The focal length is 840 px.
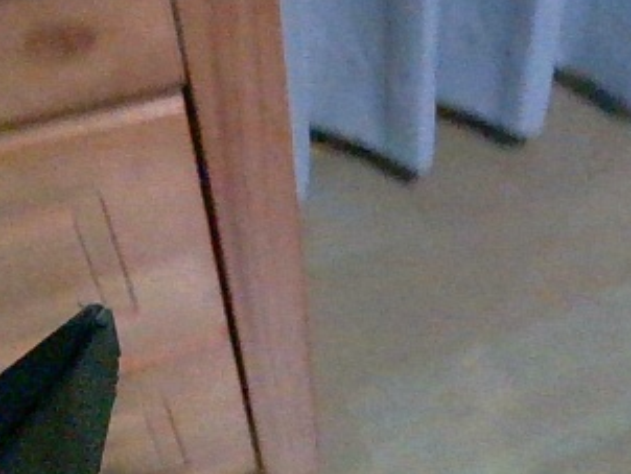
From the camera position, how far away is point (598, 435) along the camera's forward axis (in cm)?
65.9

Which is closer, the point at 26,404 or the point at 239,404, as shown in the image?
the point at 26,404

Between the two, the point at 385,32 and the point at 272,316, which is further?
the point at 385,32

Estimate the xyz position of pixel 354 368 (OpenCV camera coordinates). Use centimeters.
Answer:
(3.4, 11.0, 71.8)

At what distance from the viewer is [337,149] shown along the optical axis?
894mm

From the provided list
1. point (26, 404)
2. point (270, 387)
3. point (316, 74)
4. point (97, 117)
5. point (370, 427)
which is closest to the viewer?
point (26, 404)

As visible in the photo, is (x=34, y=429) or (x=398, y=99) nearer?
(x=34, y=429)

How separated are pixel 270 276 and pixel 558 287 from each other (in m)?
0.433

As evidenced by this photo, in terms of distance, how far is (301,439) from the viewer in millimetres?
526

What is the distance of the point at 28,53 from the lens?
277 millimetres

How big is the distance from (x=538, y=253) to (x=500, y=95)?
179 millimetres

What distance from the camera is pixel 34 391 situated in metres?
0.086

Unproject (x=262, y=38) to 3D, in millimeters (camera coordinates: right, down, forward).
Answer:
(-20, -74, 305)

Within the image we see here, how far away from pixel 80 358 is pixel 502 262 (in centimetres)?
71.7

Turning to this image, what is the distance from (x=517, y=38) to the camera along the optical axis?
0.790m

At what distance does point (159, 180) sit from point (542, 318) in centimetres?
48.8

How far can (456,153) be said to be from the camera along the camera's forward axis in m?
0.879

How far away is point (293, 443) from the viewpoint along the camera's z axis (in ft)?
1.730

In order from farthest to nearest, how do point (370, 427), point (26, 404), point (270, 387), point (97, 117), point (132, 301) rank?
point (370, 427) > point (270, 387) > point (132, 301) > point (97, 117) > point (26, 404)

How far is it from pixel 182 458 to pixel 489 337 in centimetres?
32.8

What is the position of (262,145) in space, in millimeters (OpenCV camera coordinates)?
(-21, -38, 341)

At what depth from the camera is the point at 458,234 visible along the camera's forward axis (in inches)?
31.71
